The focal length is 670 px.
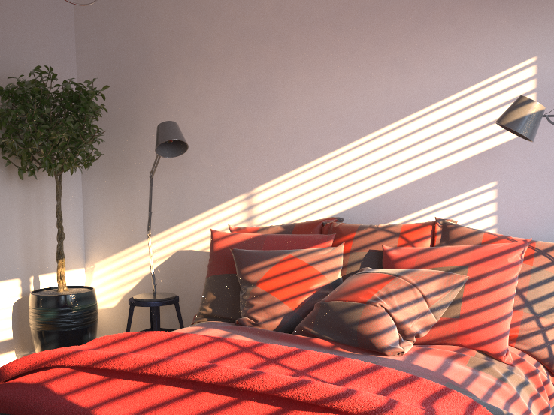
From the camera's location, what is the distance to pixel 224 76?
4.43m

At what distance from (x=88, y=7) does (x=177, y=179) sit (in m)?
1.50

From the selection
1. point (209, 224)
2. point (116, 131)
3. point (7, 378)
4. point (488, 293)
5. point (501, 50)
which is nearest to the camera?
point (7, 378)

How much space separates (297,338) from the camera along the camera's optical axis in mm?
2985

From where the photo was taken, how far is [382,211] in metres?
3.92

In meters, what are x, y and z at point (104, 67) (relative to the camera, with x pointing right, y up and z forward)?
(-1.26, 1.02, 4.95)

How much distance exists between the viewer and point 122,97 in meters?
4.88

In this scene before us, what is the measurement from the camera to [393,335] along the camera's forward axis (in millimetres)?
2756

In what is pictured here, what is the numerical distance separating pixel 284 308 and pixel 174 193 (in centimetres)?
173

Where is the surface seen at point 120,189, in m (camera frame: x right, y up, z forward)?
(-1.15, 0.13, 4.93)

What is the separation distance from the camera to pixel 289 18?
4175 mm

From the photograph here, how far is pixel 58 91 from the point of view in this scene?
4.55m

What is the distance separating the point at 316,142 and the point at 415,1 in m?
0.99

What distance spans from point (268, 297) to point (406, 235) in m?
0.83

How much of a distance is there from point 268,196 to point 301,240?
0.69 m

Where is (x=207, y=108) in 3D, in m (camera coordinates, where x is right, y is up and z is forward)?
(-0.46, 0.66, 4.51)

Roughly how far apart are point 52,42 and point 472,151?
3091 millimetres

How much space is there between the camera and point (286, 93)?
13.8 feet

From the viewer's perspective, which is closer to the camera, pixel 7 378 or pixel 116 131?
pixel 7 378

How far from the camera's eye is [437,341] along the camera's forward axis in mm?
2909

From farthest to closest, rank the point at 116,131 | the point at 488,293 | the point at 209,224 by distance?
the point at 116,131 → the point at 209,224 → the point at 488,293

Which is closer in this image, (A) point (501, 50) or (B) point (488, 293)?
(B) point (488, 293)

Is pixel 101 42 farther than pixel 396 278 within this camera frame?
Yes
